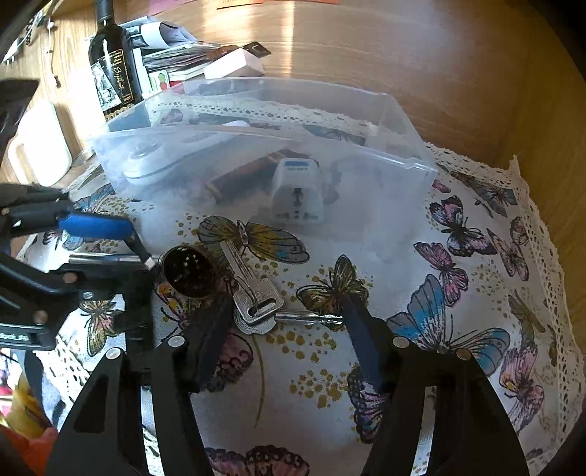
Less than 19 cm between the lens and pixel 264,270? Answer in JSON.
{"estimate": true}
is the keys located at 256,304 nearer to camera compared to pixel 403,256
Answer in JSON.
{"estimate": true}
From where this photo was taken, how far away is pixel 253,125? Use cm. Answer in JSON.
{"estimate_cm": 26.5}
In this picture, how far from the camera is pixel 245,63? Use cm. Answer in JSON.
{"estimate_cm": 24.0}
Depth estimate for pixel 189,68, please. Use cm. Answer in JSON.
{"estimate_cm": 23.4}
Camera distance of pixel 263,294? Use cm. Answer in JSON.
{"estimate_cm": 12.3}
